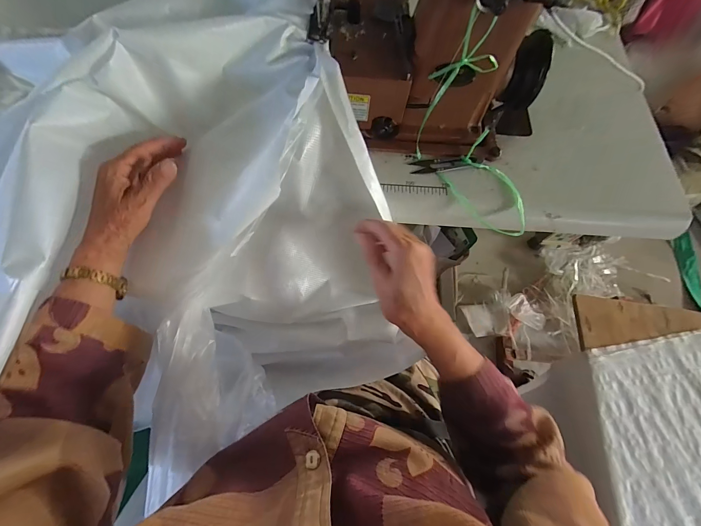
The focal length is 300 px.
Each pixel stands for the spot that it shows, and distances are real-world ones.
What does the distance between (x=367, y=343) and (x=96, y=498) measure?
0.316 metres

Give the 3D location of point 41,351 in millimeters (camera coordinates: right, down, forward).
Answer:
(-278, 80, 274)

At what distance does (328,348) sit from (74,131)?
1.292ft

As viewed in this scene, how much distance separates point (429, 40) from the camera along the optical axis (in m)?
0.343

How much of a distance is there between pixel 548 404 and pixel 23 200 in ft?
2.684

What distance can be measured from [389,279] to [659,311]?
2.166ft

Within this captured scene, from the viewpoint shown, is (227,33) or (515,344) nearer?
(227,33)

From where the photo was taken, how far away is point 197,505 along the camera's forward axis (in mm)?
231

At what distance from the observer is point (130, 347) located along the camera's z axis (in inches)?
13.62

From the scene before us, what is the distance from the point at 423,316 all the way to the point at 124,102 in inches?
15.91

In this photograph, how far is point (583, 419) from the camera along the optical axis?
0.532 metres

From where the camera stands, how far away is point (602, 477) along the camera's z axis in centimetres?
49.1

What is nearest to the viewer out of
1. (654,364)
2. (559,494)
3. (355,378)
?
(559,494)

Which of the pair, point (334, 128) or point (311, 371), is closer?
point (334, 128)

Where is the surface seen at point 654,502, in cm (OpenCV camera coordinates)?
(46.7, 36.8, 46.7)

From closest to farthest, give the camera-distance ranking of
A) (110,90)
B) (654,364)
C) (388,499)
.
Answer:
1. (388,499)
2. (110,90)
3. (654,364)

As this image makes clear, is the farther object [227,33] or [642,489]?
[642,489]

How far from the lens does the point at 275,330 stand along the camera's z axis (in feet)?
1.455

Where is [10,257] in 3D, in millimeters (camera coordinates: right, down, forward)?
(-304, -5, 271)

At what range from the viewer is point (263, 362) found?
1.447ft

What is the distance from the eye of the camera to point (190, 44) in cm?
34.0

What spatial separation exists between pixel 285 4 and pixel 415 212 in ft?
0.997

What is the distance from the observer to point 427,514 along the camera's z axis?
0.204 meters
